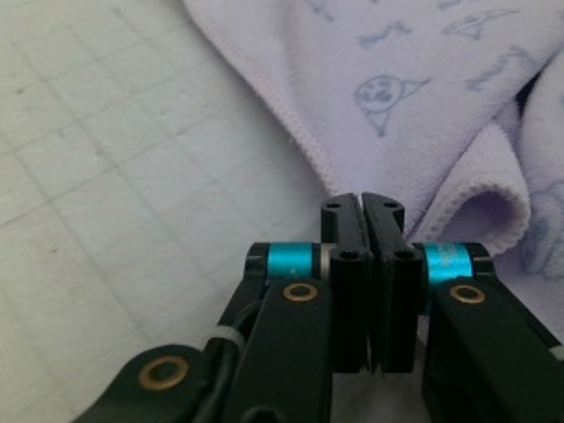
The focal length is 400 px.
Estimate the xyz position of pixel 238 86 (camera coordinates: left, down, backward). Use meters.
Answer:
(0.015, -0.046, -0.148)

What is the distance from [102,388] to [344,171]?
81 millimetres

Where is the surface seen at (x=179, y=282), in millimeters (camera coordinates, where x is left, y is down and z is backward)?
(27, 19, -110)

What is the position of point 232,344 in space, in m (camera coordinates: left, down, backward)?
(0.008, 0.022, -0.067)

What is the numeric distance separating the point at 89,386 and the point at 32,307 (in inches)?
1.02

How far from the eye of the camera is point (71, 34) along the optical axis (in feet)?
0.527

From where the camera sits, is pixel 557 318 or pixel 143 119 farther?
pixel 143 119

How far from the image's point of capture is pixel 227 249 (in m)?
0.115

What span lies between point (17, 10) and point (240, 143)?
110mm

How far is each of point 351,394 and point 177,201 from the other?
7.2cm

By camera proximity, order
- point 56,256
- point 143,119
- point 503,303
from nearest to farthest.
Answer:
1. point 503,303
2. point 56,256
3. point 143,119

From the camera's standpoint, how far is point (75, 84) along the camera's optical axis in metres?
0.147

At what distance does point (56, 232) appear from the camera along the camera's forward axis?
11.6 cm

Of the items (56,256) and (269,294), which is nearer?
(269,294)

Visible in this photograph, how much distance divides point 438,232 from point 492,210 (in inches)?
0.62

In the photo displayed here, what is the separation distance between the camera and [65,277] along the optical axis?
109mm

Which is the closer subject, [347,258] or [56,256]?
[347,258]

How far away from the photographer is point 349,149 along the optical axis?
4.80 inches

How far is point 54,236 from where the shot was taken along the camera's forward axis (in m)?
0.115

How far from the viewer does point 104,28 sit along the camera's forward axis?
16.4 cm

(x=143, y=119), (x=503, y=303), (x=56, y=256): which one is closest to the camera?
(x=503, y=303)

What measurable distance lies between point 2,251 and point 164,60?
0.280 feet

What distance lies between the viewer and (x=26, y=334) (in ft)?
0.333
